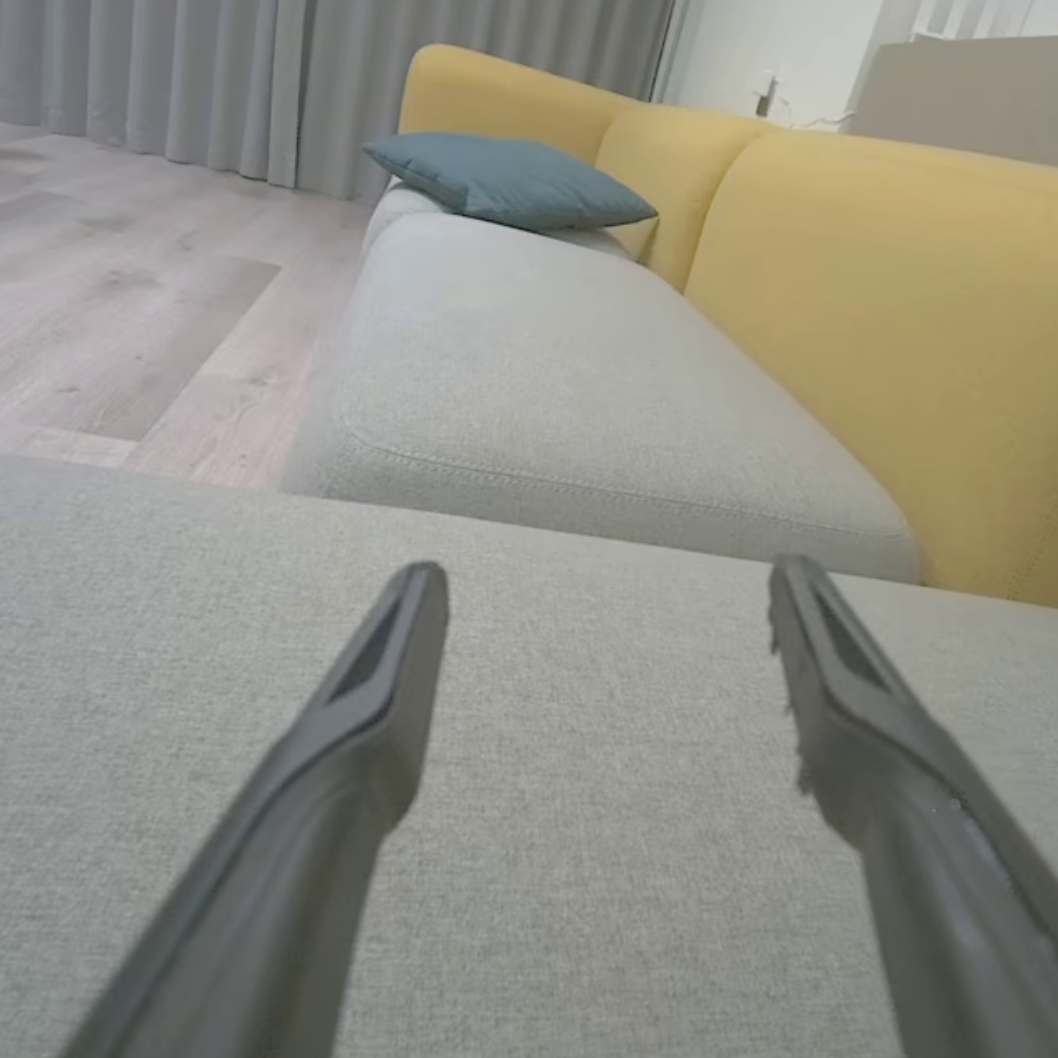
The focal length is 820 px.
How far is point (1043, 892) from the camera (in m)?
0.06
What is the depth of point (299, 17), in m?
3.19
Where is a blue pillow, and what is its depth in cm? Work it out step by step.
Location: (510, 181)
Edge pixels: (368, 153), (654, 210)
Apparent span = sqrt((654 - 368)**2 + (210 - 153)**2) = 292 px
Physical span ~ 64.2 cm
Depth = focal length * physical span / apparent span = 820 * 64.2 / 292 = 180.3 cm
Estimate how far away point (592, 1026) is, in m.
0.22
